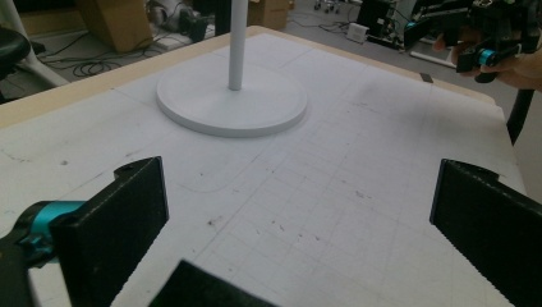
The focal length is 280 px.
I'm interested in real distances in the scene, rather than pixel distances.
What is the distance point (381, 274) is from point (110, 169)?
0.824ft

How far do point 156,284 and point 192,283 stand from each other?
0.023 meters

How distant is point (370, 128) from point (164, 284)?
1.005 ft

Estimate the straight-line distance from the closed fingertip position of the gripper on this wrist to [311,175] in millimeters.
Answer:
178

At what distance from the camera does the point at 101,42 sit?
199.1 cm

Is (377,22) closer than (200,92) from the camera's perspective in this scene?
No

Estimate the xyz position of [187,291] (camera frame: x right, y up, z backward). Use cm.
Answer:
(-5.6, -9.1, -18.4)

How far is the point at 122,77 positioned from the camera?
0.406 metres

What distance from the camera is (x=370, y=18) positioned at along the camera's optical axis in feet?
9.848

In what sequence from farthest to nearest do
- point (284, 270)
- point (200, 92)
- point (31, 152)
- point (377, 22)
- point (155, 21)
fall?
point (377, 22)
point (155, 21)
point (200, 92)
point (31, 152)
point (284, 270)

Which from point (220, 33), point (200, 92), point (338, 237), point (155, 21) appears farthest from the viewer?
point (155, 21)

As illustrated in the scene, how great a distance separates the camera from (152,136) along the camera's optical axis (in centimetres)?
30.4

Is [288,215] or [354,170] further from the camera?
[354,170]

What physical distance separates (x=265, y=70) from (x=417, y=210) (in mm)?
306

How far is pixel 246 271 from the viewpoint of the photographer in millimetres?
199

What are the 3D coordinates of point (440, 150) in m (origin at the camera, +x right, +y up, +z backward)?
(0.220, 0.004, -0.358)

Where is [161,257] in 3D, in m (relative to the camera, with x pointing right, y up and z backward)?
(-0.079, -0.075, -0.199)

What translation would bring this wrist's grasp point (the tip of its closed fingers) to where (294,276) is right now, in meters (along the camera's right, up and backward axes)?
(0.007, -0.082, -0.087)

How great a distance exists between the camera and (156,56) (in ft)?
1.581

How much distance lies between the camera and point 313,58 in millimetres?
563

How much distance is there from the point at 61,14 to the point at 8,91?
0.994m

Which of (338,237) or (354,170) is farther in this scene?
(354,170)

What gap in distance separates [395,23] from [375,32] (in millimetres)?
280

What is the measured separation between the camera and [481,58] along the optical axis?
336 millimetres

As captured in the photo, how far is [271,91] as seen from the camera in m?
0.400

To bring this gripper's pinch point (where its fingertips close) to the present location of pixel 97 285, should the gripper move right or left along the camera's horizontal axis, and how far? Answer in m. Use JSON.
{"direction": "left", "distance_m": 0.047}

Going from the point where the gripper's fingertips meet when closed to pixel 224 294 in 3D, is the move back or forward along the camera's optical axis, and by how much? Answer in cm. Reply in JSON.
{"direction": "forward", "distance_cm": 7.2}
